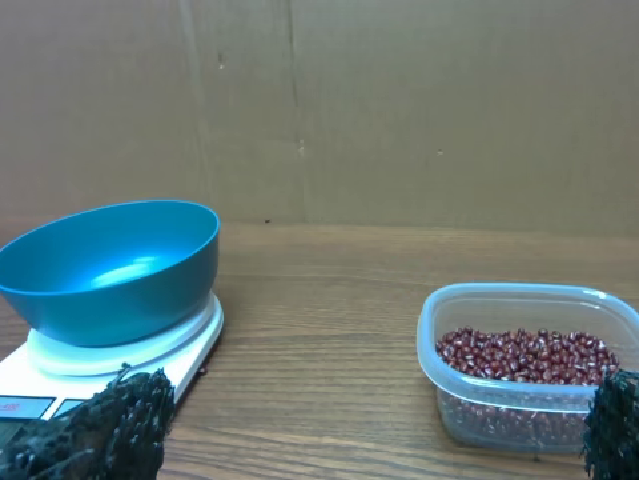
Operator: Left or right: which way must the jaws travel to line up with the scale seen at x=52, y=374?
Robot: Left, judging by the image.
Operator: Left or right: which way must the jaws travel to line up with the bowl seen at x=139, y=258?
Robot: Left, judging by the image.
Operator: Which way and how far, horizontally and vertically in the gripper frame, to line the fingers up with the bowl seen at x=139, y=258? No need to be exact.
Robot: The sideways and vertical offset from the gripper's axis to the bowl seen at x=139, y=258 is 0.25 meters to the left and 0.13 meters down.
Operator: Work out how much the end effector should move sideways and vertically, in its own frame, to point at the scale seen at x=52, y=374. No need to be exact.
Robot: Move the gripper 0.25 meters to the left and 0.15 meters down.
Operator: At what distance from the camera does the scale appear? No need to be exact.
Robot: 0.32 meters or so.
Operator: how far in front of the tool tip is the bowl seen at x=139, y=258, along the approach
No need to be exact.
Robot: About 0.31 meters, forward only.
